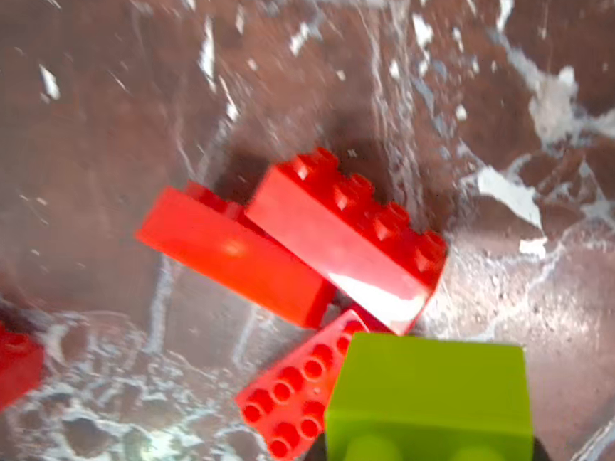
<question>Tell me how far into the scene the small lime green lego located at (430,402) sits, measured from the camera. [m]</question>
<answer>0.075 m</answer>
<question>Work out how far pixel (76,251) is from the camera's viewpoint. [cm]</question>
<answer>24.2 cm</answer>
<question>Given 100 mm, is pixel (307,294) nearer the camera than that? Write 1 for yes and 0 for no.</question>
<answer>0</answer>
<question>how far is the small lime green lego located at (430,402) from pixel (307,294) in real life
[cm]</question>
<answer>9.0 cm</answer>
